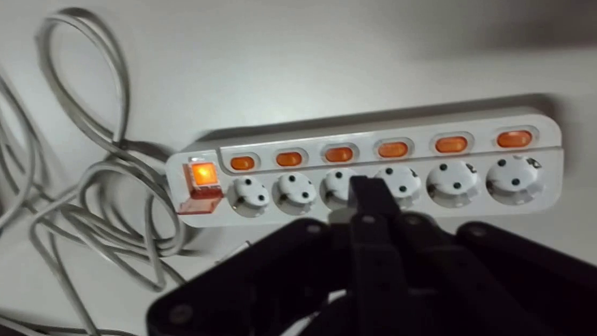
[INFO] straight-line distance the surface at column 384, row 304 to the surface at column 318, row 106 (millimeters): 272
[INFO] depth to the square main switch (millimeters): 354
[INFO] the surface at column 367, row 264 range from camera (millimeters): 98
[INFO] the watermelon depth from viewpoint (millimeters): not found
